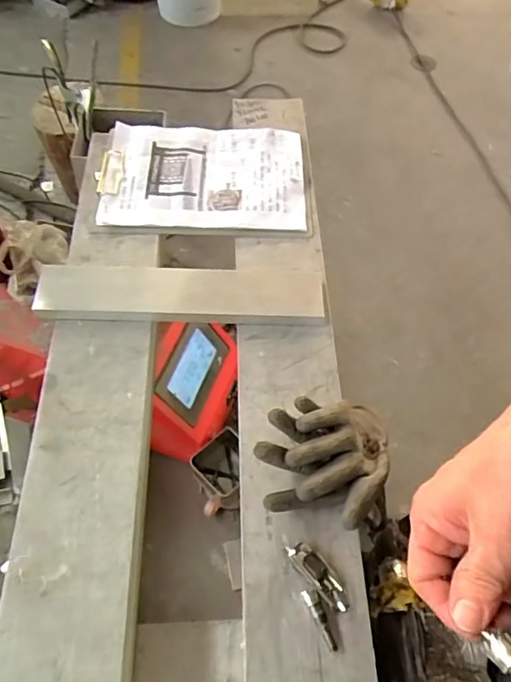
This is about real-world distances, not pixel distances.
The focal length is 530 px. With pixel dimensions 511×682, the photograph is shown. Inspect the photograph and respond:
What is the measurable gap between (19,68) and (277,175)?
1820 millimetres

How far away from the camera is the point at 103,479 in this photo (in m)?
0.568

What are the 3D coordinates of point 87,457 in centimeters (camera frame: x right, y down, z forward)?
(-18.2, 12.6, 57.6)

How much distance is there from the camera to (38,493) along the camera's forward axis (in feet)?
1.856

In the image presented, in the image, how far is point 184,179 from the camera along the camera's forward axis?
793 millimetres

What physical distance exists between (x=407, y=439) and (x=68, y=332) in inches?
35.46

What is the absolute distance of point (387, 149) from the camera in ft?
5.409

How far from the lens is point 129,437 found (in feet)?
1.913

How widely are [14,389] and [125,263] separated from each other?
811 millimetres

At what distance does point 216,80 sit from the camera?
207.9 cm

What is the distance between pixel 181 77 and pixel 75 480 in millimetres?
1942

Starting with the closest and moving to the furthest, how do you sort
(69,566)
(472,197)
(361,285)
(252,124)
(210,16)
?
(69,566), (252,124), (361,285), (472,197), (210,16)

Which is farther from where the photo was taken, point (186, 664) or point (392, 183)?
point (392, 183)

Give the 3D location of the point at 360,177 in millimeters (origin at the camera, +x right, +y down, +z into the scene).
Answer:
(315, -490, 1591)

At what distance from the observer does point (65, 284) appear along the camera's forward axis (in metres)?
0.666

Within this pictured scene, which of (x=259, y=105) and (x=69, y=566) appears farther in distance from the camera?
(x=259, y=105)

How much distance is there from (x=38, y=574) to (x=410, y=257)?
1.298 meters

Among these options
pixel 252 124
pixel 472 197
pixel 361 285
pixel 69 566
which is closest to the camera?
pixel 69 566

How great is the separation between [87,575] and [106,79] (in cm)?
203.9

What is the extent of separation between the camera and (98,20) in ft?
7.745

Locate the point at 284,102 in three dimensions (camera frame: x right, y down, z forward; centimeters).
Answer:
(4.9, -40.2, 89.6)

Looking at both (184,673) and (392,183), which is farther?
(392,183)

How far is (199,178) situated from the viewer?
79.3 centimetres
